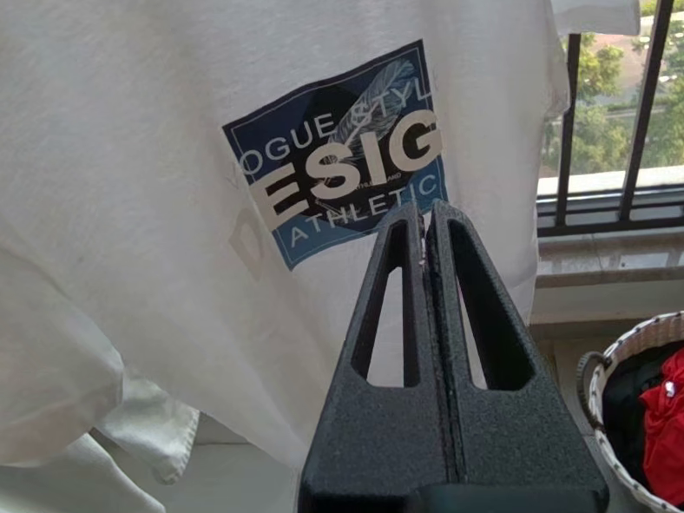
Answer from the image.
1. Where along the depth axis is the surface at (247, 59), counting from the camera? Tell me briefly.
Looks like 0.312 metres.
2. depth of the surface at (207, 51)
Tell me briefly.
0.303 metres or so.
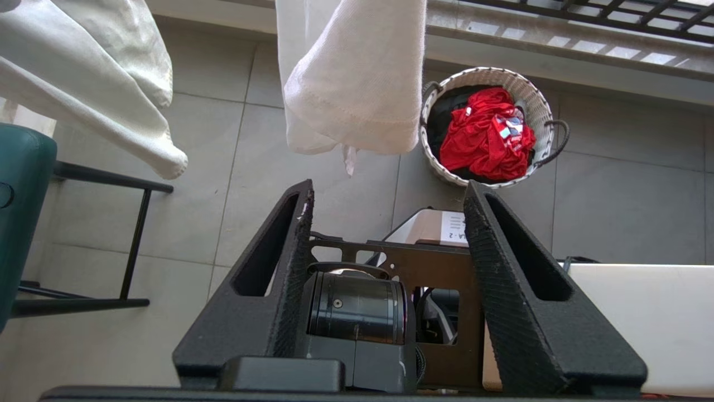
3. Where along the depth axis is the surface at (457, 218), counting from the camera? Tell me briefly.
Looks like 1.034 metres.
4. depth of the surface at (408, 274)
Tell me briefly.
0.402 metres or so.
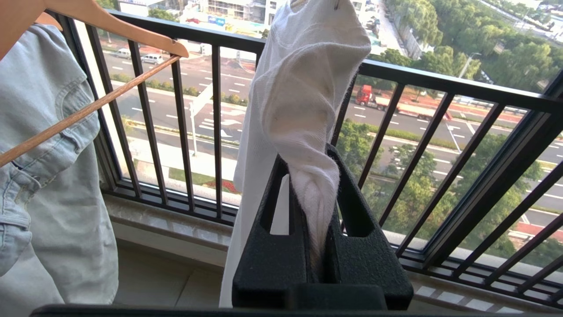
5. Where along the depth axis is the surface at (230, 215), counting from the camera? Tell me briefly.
Looks like 1.192 metres.
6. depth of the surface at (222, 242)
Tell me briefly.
1.141 metres or so.
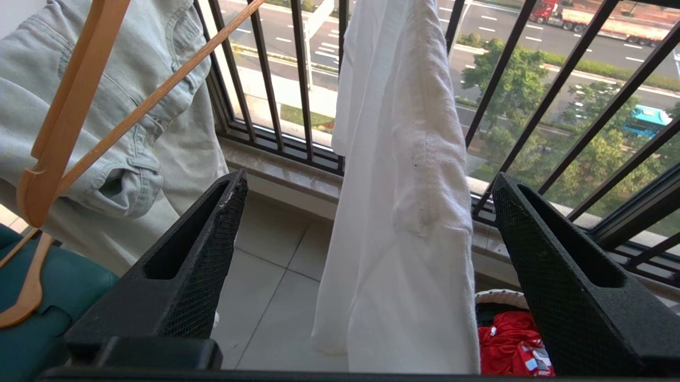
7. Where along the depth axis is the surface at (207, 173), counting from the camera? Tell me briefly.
Looks like 0.678 metres.
